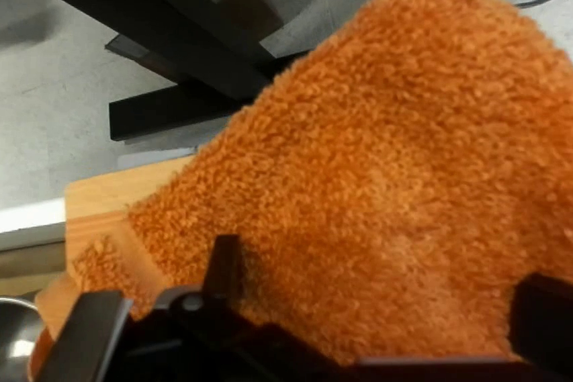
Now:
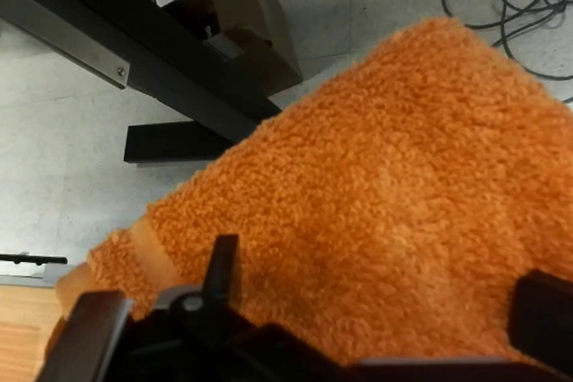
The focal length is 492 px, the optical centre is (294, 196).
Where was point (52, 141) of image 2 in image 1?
[28, 136]
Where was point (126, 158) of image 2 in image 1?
[113, 136]
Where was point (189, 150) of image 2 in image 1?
[178, 114]
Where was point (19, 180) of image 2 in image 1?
[1, 182]
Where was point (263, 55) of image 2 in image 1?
out of view
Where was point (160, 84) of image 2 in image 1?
[151, 27]
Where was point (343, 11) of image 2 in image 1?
out of view
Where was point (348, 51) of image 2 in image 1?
out of view
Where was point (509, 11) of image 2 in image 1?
out of view
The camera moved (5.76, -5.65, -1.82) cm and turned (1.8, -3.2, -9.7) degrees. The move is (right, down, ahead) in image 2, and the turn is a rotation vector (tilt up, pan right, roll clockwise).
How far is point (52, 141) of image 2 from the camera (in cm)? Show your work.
In image 1: (28, 136)
Lens distortion: small
With the camera's turn undone = (28, 136) rotated by (-1.8, 3.2, 9.7) degrees = (76, 113)
Disparity in y = 113 - 141 = -28 px
Pixels from centre = 113 - 196 = -83 px
Depth = (focal length · move down - pixels from centre · move ahead) / disparity = (492 · (-5.65) - (-83) · (-1.82)) / (-28) = (-2779.8 - 151.06) / (-28) = -2930.86 / (-28) = 104.7 cm
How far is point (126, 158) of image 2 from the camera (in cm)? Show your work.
In image 1: (113, 136)
Lens distortion: small
With the camera's turn undone = (113, 136) rotated by (-1.8, 3.2, 9.7) degrees = (155, 126)
Disparity in y = 126 - 158 = -32 px
Pixels from centre = 126 - 196 = -70 px
Depth = (focal length · move down - pixels from centre · move ahead) / disparity = (492 · (-5.65) - (-70) · (-1.82)) / (-32) = (-2779.8 - 127.4) / (-32) = -2907.2 / (-32) = 90.8 cm
